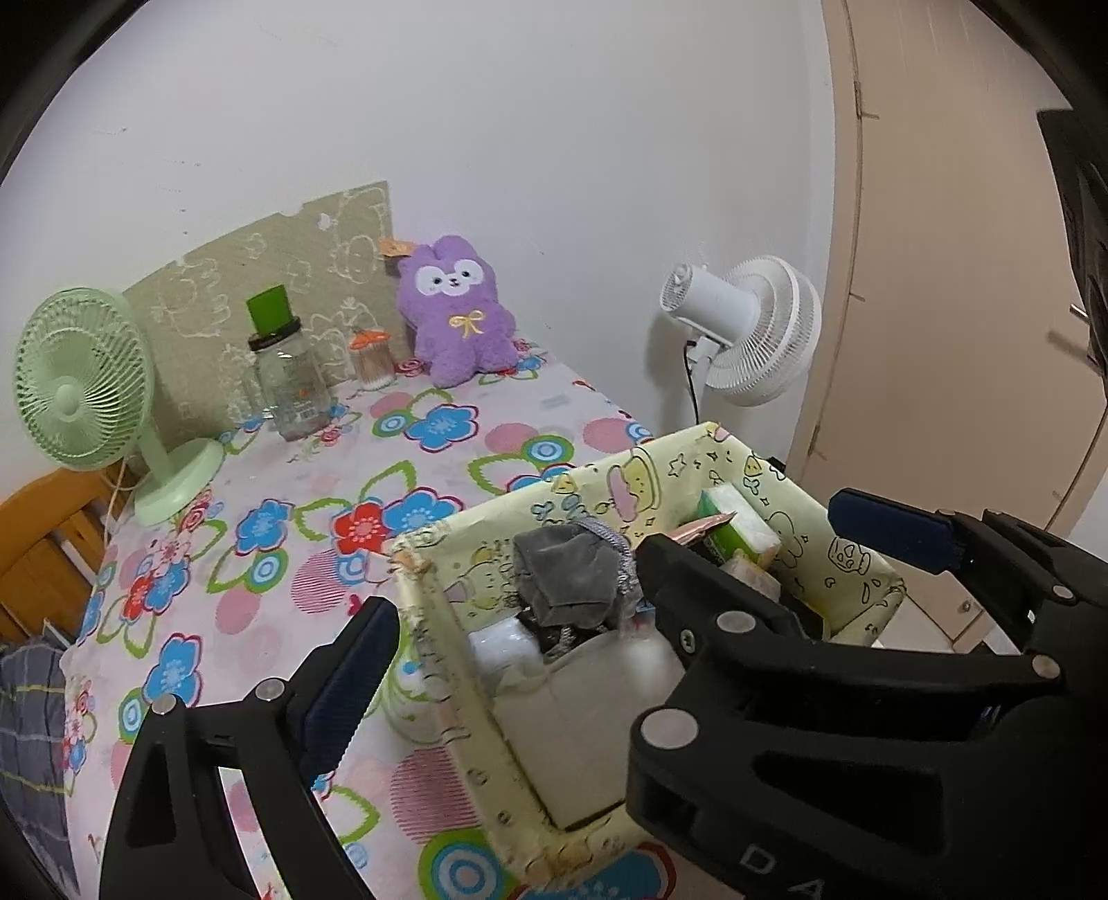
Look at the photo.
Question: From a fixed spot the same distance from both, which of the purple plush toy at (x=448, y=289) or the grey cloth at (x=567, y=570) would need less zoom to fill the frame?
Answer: The purple plush toy

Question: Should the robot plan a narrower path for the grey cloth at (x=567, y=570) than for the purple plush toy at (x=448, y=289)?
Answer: Yes

